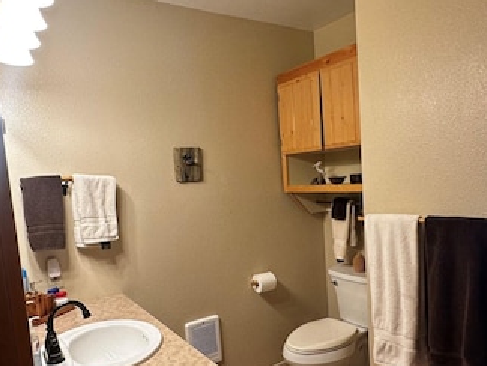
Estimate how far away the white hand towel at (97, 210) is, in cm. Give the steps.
Edge pixels: (93, 175), (96, 245)
Actual size ≈ 35.2 cm
Size in pixels = √((96 − 93)² + (245 − 175)²) = 70 px
Focal length ≈ 390 px
Depth = focal length × actual size / size in pixels = 390 × 35.2 / 70 = 196.1 cm
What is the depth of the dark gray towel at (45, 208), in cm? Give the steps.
Edge pixels: (41, 175), (48, 250)
Actual size ≈ 35.4 cm
Size in pixels = √((48 − 41)² + (250 − 175)²) = 75 px
Depth = focal length × actual size / size in pixels = 390 × 35.4 / 75 = 184.1 cm
